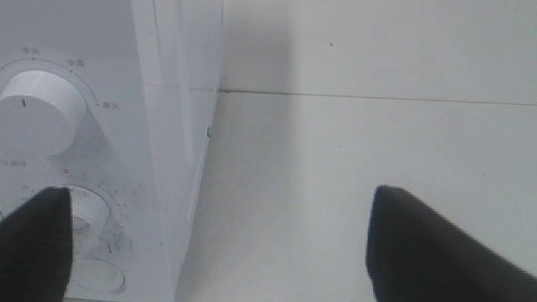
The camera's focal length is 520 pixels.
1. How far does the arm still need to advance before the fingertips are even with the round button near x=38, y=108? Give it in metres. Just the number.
0.103
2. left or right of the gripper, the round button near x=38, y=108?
left
